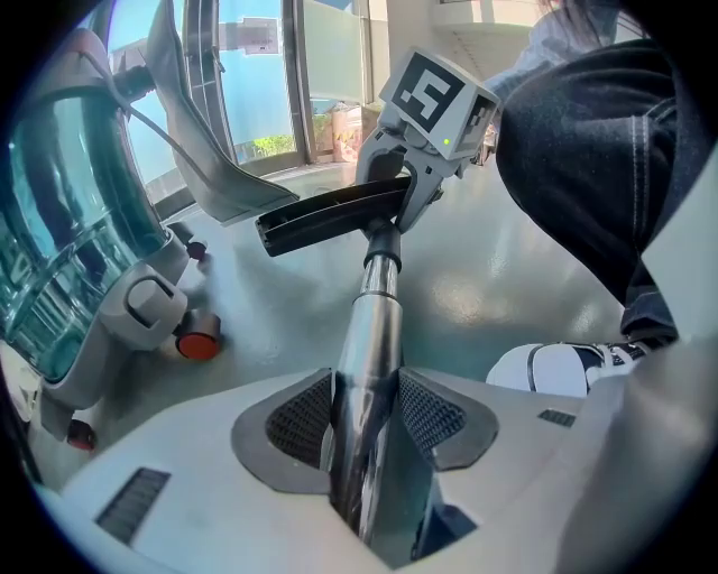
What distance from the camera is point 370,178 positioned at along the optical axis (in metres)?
0.201

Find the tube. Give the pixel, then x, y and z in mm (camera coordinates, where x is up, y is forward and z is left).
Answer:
(369, 359), at (-48, 105, -5)

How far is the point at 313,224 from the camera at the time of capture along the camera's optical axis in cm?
16.0

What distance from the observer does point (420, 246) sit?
0.903ft

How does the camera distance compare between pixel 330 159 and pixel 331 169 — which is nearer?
pixel 331 169

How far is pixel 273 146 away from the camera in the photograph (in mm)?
1114

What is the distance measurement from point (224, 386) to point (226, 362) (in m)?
0.026

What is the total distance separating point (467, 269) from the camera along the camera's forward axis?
228mm

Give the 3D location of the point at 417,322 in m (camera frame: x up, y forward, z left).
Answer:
(-0.039, 0.170, -0.059)

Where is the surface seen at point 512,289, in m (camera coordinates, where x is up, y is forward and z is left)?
(-0.006, 0.194, -0.214)

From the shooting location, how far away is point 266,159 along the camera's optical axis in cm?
114.1

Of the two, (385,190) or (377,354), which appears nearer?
(377,354)

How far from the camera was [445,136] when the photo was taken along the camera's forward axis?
4.06 inches

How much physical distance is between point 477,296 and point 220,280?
0.381 meters

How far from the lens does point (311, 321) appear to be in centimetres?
17.6

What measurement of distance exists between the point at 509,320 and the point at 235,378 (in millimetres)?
301

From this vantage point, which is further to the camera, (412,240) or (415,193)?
(412,240)

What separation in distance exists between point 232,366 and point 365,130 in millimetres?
1757
